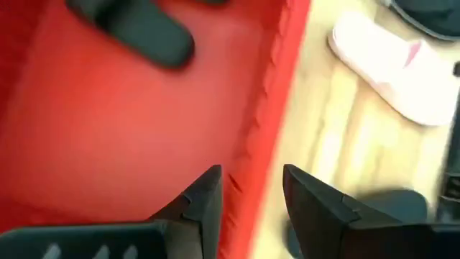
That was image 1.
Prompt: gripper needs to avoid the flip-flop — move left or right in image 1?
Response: left

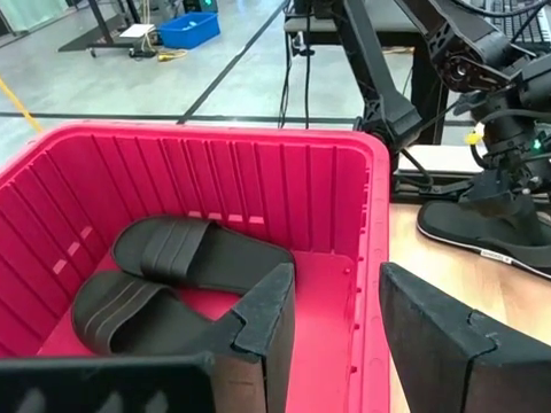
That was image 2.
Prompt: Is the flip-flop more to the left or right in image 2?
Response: left

